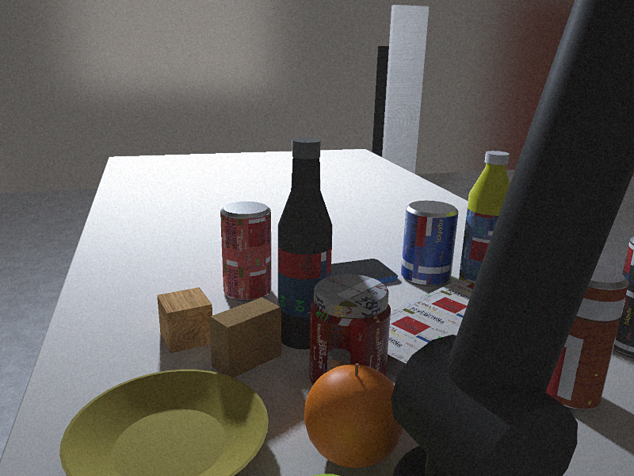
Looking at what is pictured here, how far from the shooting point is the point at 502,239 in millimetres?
324

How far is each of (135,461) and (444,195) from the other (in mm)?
976

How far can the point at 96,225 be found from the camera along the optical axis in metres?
1.002

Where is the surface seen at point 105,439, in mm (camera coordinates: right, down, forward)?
(-178, 170, 455)

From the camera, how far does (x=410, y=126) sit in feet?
8.905

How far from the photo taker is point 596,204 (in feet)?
0.975

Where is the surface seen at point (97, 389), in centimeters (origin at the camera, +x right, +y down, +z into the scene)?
(-21.6, 14.9, 53.4)

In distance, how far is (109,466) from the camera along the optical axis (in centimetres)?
43.0

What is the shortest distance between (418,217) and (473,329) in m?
0.427

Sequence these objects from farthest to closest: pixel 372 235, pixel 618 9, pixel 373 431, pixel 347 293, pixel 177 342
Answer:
pixel 372 235
pixel 177 342
pixel 347 293
pixel 373 431
pixel 618 9

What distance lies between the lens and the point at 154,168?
4.789 ft

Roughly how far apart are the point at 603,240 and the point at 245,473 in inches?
12.42

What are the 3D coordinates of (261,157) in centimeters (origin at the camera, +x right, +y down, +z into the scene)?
(-16.9, -24.3, 163.3)

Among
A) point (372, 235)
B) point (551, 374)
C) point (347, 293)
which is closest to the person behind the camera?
point (551, 374)

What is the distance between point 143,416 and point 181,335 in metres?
0.120

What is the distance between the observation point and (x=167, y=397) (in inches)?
19.99

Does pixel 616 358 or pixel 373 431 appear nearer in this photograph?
pixel 373 431

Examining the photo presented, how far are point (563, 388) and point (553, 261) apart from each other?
26.7 centimetres

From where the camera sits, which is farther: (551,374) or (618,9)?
(551,374)

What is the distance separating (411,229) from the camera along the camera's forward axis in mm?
763

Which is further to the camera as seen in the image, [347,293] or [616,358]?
[616,358]

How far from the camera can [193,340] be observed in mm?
606

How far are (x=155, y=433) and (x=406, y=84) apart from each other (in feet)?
7.944
